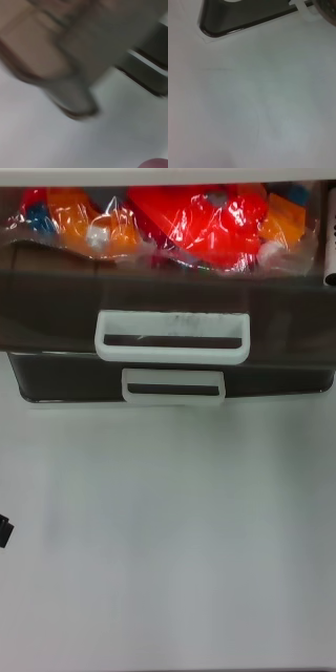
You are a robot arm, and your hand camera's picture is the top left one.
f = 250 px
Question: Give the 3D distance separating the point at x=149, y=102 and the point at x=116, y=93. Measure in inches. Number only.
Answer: 2.0

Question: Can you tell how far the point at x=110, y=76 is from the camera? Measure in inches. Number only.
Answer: 15.0

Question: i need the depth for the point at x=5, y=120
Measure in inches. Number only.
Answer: 15.1

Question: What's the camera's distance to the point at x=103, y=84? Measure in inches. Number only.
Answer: 15.0

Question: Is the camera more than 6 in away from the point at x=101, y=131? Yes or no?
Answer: yes

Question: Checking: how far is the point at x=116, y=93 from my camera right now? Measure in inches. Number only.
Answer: 14.7

